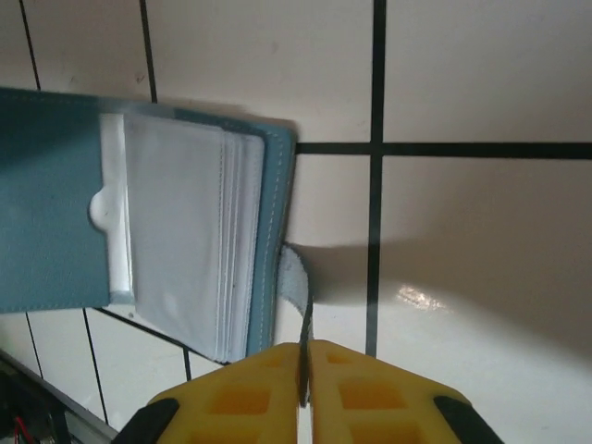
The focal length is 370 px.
[request] Distance between point (84, 339) and point (228, 276) please
Answer in m.
[reply] ~0.169m
[request] point (176, 70) vs point (84, 339), which is further away
[reply] Point (84, 339)
[request] Check which of point (228, 276) and point (572, 277) is farther from the camera.
[reply] Point (228, 276)
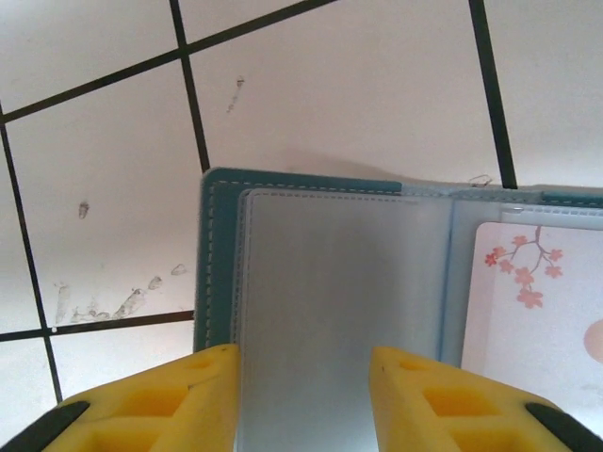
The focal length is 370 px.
[request] Distance between point (184, 154) and point (329, 25) please
Answer in m.
[reply] ~0.070m
[request] point (119, 249) vs point (488, 359), which is further away
[reply] Point (119, 249)
[request] Check which of point (329, 25) and point (116, 50) is farther from the camera.
[reply] Point (116, 50)
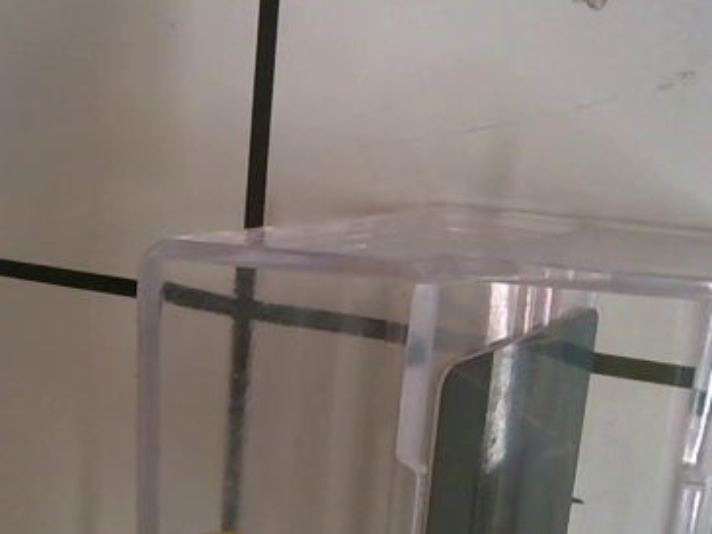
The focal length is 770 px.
[request] Distance between point (55, 464) and point (316, 215) please
Answer in m.
[reply] ~0.086m
[request] point (102, 499) vs point (316, 215), which is further away
[reply] Point (102, 499)
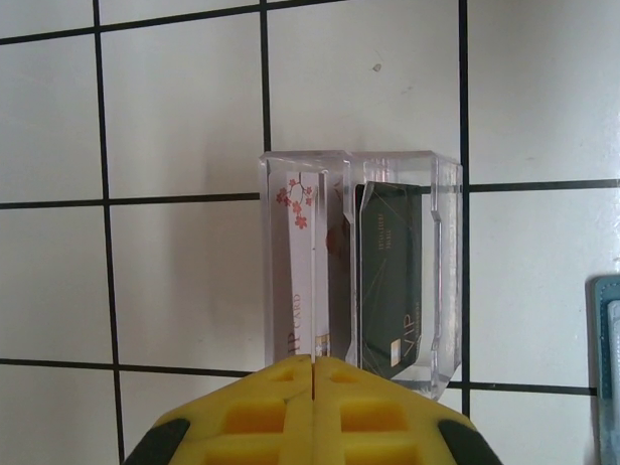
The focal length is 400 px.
[request] Distance between point (455, 393) and point (173, 147) please
Answer in m.
[reply] ~0.201m
[request] point (605, 380) vs point (371, 199), which is further away
[reply] Point (605, 380)
